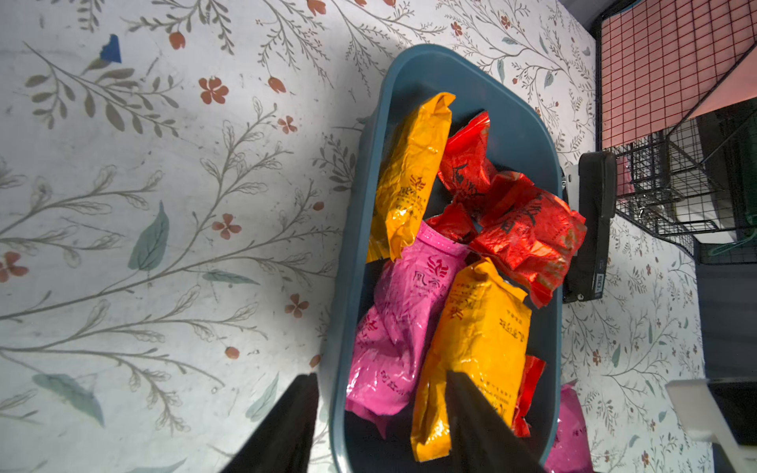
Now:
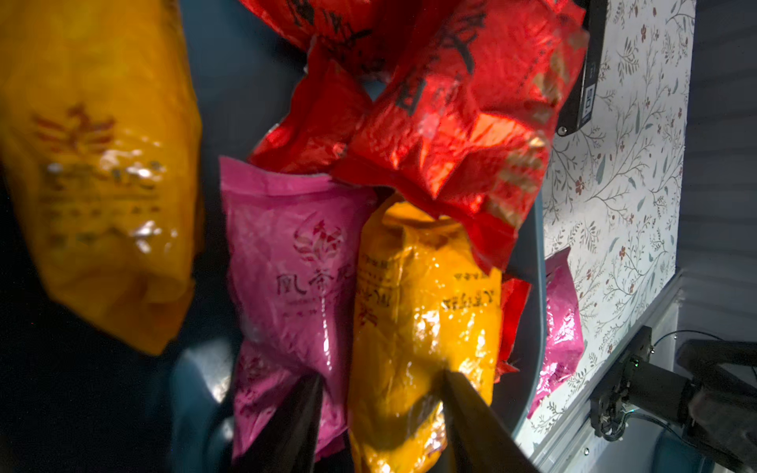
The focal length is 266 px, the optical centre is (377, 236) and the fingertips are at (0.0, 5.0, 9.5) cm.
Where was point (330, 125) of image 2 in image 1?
[458, 225]
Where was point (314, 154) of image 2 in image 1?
[448, 234]
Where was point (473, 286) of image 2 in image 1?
[514, 323]
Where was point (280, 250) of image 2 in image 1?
[421, 261]
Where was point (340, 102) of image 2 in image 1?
[463, 219]
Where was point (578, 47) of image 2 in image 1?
[581, 230]
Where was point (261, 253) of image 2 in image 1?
[412, 257]
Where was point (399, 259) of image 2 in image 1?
[483, 286]
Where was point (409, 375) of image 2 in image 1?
[475, 353]
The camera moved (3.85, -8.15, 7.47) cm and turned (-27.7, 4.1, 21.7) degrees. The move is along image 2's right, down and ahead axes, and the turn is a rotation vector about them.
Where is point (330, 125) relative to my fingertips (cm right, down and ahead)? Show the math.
Match in image 1: (458, 225)
Lens distortion: small
Without the rotation = (458, 225) rotated by (27.7, -4.1, -21.7) degrees = (412, 54)
Shift in x = 412 - 330 = 82 px
Pixels from centre = 412 - 377 = 35 px
Depth = (focal length · move right - pixels from centre · move ahead) / shift = (266 · 3.85 - 35 · 7.47) / 82 = (1024.1 - 261.45) / 82 = 762.65 / 82 = 9.3 cm
Right of the camera ≈ -1.6 cm
Down from the camera ≈ -3.6 cm
From the fingertips = (right, down, depth) - fingertips = (-1.6, -3.6, 9.3) - (0.0, 5.0, 9.5) = (-1.6, -8.6, -0.2) cm
Between the fingers? no
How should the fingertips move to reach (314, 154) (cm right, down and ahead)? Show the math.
Match in image 1: (448, 234)
Lens distortion: small
Without the rotation = (448, 234) rotated by (27.7, -4.1, -21.7) degrees = (404, 70)
Shift in x = 404 - 314 = 90 px
Pixels from centre = 404 - 377 = 27 px
Depth = (focal length · move right - pixels from centre · move ahead) / shift = (266 · 3.85 - 27 · 7.47) / 90 = (1024.1 - 201.69) / 90 = 822.41 / 90 = 9.1 cm
Right of the camera ≈ -2.2 cm
Down from the camera ≈ -2.6 cm
From the fingertips = (right, down, depth) - fingertips = (-2.2, -2.6, 9.1) - (0.0, 5.0, 9.5) = (-2.2, -7.6, -0.4) cm
Between the fingers? no
